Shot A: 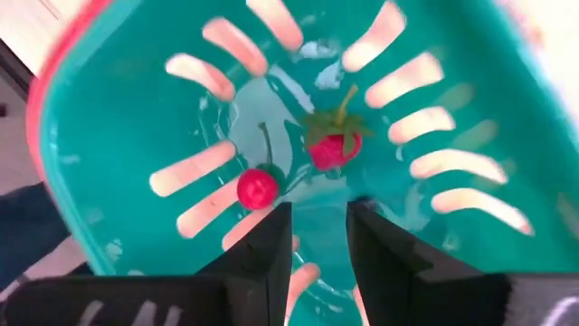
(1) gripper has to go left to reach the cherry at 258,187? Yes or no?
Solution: yes
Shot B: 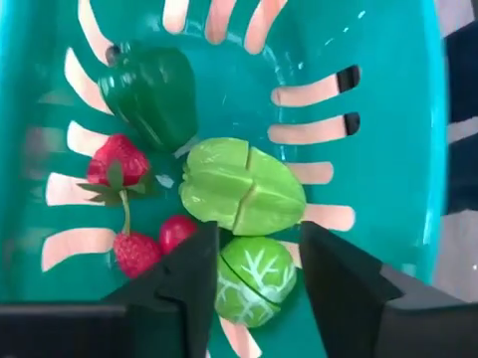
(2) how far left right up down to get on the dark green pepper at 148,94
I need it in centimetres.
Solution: left: 5.3, up: 4.1
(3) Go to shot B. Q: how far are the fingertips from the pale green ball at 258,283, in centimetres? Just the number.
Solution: 7.1
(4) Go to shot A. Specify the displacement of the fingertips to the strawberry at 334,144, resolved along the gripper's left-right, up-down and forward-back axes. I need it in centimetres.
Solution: right: 1.1, up: 0.9, forward: 5.9
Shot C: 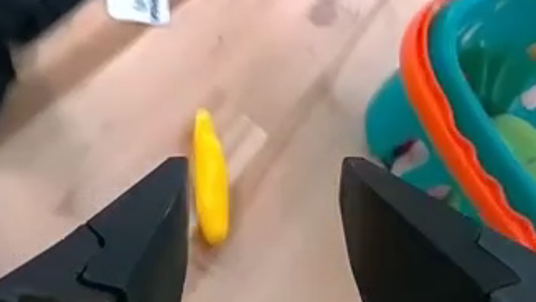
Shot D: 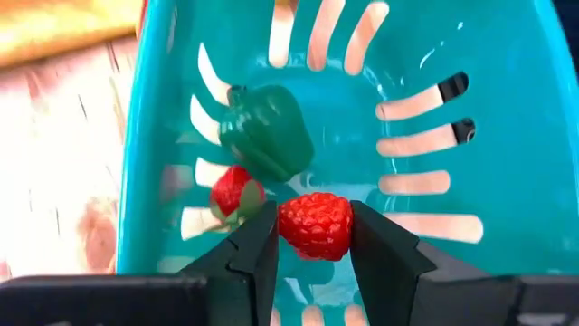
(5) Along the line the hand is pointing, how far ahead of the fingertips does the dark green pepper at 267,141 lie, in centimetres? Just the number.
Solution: 6.0
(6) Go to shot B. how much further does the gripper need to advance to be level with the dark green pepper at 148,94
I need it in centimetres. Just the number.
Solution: 6.7
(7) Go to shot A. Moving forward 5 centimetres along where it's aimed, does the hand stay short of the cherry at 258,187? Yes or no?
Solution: yes
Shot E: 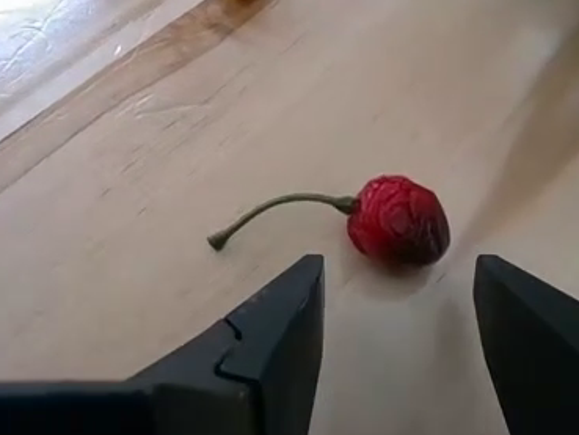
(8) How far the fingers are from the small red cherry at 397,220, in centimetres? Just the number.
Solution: 1.3
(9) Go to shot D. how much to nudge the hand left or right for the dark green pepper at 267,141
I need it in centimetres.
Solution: left: 2.4
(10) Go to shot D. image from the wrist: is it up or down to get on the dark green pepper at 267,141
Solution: up
